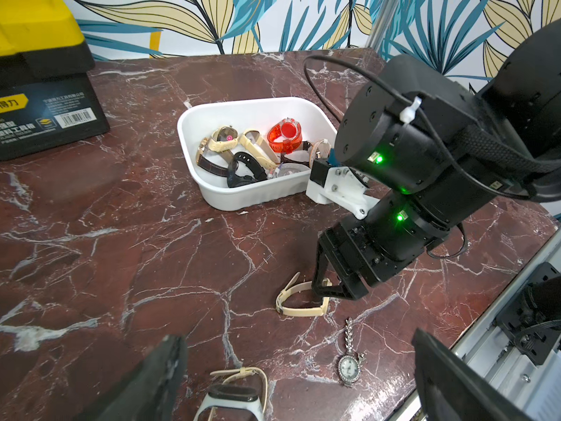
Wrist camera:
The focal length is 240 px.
Query: Is the tool tip closer to the beige-strapped watch near x=300, y=304 or the black-faced watch near x=231, y=395?
Result: The black-faced watch.
Query: What lateral offset do the fingertips have to make up to be aligned with the storage box near x=247, y=197?
Result: Left: 71 mm.
Query: am i left of the small silver watch near x=347, y=367
Result: Yes.
Query: Give the up/down error between the gripper's forward axis and the small silver watch near x=347, y=367, measured in the wrist camera view.
Result: Down: 192 mm.
